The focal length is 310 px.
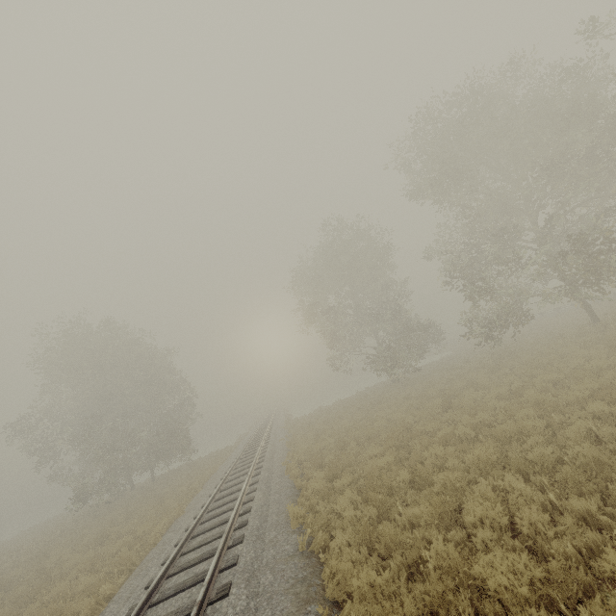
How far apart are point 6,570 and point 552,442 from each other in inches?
1100

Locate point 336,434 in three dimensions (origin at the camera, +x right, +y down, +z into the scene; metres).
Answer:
(1.56, 6.94, 16.89)

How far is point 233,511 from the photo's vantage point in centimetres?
1002

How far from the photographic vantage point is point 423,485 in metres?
8.11

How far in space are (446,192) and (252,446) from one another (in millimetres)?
23973

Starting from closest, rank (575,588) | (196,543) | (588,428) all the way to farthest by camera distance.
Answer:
(575,588)
(588,428)
(196,543)

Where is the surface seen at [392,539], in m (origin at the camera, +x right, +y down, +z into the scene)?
(1.66, 4.56, 6.06)

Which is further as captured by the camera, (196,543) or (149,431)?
(149,431)

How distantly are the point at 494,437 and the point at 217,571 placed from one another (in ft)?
26.8

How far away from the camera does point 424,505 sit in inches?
271

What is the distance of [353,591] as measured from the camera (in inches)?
203

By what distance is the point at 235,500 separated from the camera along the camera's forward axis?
1204 centimetres

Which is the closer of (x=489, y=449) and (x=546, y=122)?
(x=489, y=449)

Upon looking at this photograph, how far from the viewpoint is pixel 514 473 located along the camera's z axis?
6.63m

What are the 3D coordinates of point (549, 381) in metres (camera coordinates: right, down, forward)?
(9.94, 3.04, 12.70)

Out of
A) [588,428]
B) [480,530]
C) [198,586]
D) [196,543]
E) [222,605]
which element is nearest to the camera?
[480,530]

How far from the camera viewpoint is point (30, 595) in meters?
11.2

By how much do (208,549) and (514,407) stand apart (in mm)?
10794

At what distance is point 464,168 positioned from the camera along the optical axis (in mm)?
20000

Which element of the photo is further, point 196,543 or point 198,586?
point 196,543

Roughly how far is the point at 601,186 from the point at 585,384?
1668 cm
